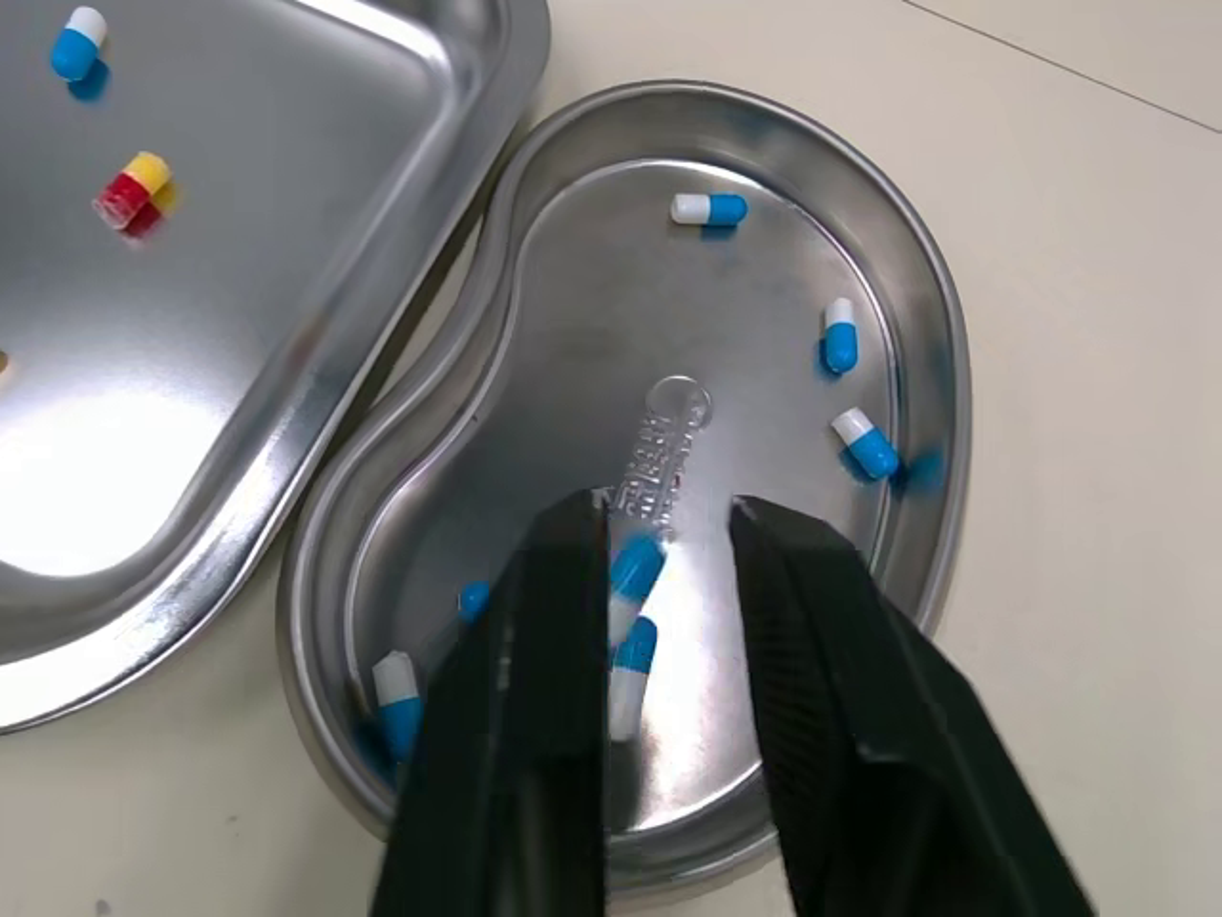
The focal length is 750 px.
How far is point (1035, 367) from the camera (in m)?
0.20
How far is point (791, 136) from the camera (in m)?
0.19
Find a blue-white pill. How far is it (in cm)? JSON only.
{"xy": [863, 438], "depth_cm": 17.2}
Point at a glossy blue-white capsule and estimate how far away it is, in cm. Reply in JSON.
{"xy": [690, 209], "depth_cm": 19.0}
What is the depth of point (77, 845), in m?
0.13
